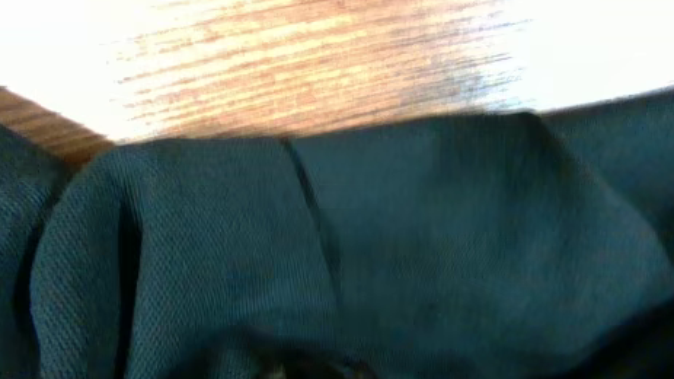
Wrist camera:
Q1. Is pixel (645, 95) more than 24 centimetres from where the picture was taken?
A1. No.

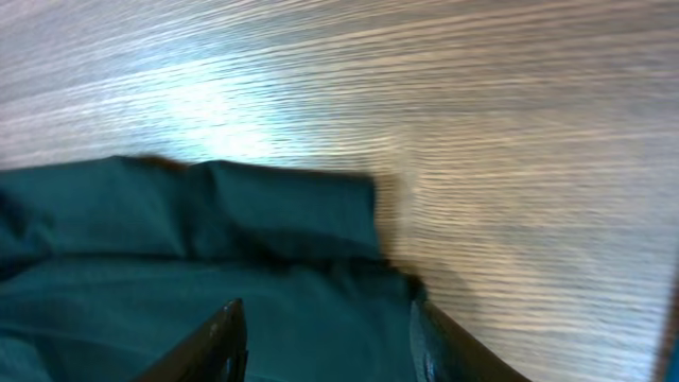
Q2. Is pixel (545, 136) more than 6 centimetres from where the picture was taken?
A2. Yes.

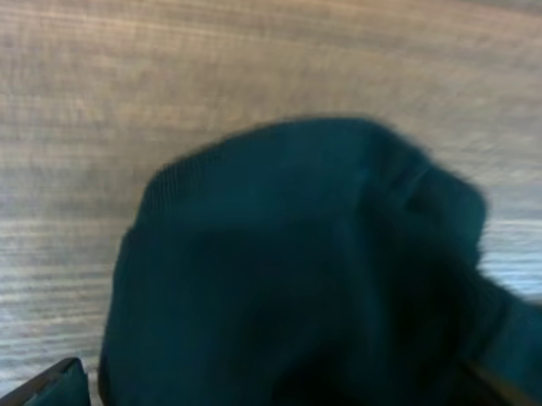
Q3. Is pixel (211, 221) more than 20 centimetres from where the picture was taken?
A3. No.

